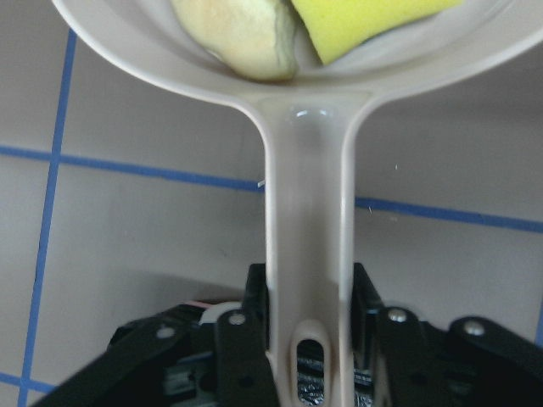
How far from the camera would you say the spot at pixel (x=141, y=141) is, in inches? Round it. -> 16 in.
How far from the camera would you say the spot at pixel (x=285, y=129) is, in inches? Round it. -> 6 in.
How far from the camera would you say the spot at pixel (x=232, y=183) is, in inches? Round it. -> 15 in.
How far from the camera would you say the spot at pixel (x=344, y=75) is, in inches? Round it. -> 7 in.
